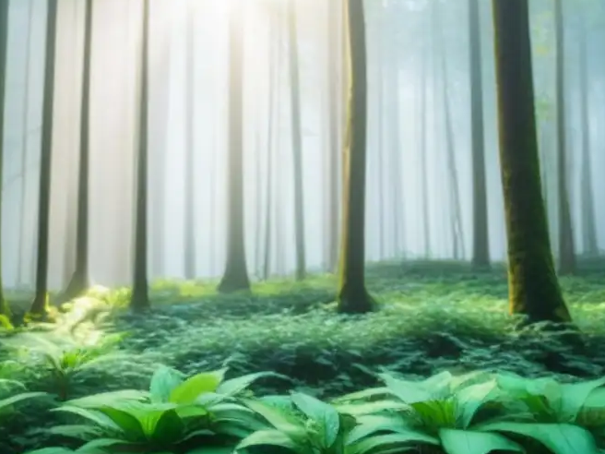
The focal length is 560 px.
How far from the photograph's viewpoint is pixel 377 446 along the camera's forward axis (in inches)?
109

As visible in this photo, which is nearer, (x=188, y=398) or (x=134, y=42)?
(x=188, y=398)

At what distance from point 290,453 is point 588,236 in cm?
2632

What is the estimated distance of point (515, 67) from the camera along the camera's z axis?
7492 mm

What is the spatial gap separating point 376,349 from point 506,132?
346cm

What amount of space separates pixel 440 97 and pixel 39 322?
3692cm

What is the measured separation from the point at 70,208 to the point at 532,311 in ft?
53.9

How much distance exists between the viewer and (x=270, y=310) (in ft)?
37.0

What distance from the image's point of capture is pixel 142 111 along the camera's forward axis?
11.2 m

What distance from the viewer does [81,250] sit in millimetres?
12141

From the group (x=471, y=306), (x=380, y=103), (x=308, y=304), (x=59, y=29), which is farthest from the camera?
(x=380, y=103)

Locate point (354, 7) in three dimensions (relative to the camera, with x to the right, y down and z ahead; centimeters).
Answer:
(97, -408, 1019)

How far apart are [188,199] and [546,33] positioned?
17.8 metres

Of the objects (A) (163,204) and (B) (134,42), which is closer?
(B) (134,42)

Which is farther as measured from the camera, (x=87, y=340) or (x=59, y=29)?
(x=59, y=29)

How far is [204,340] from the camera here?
7.03m

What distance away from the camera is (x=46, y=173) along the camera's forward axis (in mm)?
10096

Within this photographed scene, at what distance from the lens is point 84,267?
41.2 feet

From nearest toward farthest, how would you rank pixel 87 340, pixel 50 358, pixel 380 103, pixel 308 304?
pixel 50 358 < pixel 87 340 < pixel 308 304 < pixel 380 103

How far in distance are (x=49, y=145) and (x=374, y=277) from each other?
33.6 ft

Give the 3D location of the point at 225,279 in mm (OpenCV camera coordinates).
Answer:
(-2069, 1386, 15227)

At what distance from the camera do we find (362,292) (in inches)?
395

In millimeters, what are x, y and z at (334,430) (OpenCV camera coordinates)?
(155, 980, 2761)
